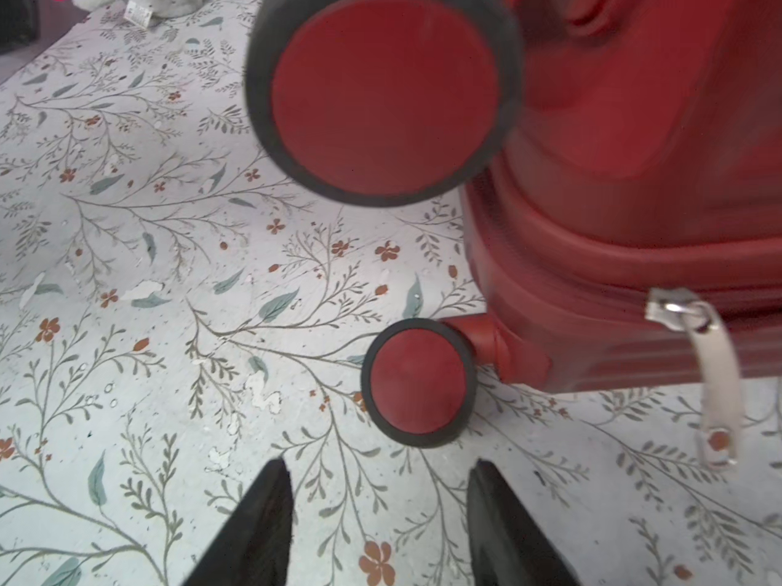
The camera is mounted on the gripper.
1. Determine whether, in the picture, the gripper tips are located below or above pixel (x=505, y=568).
above
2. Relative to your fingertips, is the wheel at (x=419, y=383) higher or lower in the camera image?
higher
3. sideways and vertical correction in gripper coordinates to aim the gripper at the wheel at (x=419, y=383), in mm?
18 to the right, then 49 down
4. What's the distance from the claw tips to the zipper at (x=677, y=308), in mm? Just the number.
92
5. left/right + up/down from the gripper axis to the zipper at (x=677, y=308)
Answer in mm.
82 to the right, then 24 up
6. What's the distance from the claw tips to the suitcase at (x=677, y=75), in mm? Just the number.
100
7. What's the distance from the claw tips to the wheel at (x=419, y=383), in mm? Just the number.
100
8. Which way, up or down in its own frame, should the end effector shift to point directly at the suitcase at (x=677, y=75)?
up
